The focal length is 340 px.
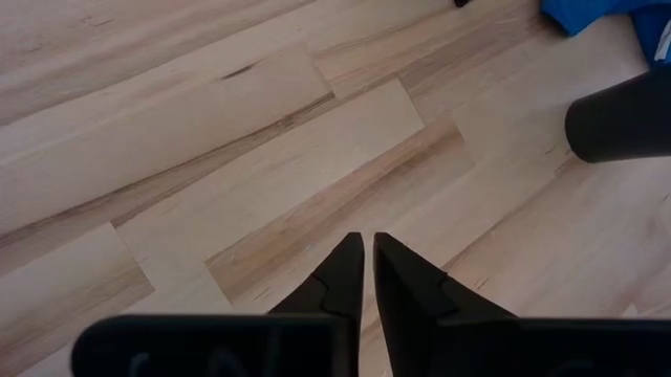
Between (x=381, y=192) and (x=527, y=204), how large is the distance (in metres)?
0.132

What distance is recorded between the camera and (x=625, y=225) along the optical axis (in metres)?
0.313

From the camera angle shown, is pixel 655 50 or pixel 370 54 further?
pixel 655 50

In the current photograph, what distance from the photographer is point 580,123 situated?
28.2 centimetres

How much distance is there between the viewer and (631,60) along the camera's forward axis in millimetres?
326

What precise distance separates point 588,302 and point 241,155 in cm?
31.8

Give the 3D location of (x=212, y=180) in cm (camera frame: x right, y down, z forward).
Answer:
(-7.6, -0.7, 20.5)

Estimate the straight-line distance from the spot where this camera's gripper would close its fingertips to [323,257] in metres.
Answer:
0.119

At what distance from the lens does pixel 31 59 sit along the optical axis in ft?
0.591

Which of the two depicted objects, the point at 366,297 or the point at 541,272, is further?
the point at 541,272

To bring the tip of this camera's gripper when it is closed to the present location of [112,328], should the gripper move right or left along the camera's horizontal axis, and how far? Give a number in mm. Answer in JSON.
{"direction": "left", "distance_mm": 33}

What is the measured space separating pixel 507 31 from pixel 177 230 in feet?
0.965

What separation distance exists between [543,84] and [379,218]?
0.632ft

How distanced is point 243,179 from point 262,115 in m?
0.042

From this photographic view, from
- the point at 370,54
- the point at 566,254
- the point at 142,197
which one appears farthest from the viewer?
the point at 566,254

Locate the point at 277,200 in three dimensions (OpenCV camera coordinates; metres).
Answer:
(-0.038, 0.005, 0.216)

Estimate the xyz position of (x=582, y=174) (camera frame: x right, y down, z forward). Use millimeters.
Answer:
(216, -16, 297)

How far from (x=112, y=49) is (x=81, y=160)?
0.066 meters

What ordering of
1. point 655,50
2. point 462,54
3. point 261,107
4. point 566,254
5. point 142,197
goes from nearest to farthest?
point 142,197, point 261,107, point 462,54, point 566,254, point 655,50

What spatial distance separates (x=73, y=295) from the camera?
182mm

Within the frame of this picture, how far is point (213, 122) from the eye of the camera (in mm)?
206

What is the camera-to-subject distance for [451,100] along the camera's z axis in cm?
25.9

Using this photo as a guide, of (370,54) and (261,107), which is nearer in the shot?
(261,107)

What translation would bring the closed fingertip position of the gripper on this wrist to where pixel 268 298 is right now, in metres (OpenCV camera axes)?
(-0.053, 0.048, 0.103)

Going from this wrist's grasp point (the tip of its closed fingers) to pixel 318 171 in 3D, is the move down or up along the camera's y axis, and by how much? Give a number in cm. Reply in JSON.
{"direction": "up", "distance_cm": 3.3}

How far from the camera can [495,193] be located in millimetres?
267

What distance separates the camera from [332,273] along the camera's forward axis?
0.074 metres
